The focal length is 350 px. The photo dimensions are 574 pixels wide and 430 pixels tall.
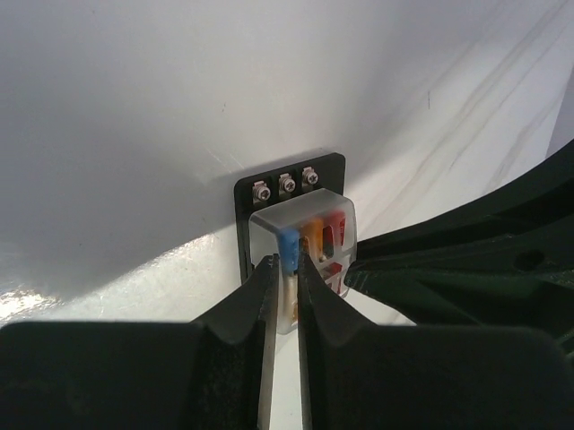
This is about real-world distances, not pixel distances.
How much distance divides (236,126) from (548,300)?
5.43 inches

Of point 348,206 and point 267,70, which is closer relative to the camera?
point 267,70

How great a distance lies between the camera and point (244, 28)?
13.0 cm

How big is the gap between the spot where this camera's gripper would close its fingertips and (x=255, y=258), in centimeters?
1.9

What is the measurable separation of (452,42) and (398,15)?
6.6cm

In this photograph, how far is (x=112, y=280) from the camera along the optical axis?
131 millimetres

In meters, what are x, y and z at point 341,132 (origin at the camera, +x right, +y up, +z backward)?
(0.029, 0.045, -0.186)

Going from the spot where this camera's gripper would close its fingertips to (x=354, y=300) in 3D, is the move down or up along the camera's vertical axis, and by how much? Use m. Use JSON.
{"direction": "down", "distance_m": 0.045}

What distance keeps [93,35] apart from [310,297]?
0.098m

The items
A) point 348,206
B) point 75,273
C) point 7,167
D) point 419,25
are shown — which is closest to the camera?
point 7,167

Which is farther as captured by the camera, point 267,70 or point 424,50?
point 424,50

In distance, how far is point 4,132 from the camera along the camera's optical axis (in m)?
0.096

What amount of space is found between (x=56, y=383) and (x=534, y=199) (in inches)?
6.12

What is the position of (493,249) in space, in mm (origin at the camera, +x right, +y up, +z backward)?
(78, -12, -132)

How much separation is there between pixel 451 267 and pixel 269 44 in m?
0.115

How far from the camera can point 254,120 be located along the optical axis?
148 millimetres

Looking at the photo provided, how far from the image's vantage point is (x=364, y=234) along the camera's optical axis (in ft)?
0.774

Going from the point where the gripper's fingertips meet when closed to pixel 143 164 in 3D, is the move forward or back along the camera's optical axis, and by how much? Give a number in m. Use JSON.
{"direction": "back", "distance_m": 0.026}

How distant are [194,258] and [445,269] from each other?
10.5 centimetres

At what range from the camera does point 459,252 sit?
142 mm

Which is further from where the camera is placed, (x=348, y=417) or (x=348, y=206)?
(x=348, y=206)

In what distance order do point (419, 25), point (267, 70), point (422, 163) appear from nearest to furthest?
point (267, 70) < point (419, 25) < point (422, 163)

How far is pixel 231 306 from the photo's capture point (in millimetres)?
90

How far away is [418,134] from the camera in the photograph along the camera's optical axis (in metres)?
0.238

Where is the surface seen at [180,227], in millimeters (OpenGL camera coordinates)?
(-43, -5, -142)

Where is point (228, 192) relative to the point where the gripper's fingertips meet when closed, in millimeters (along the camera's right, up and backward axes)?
(-19, 28, -2)

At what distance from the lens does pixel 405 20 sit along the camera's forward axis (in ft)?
0.619
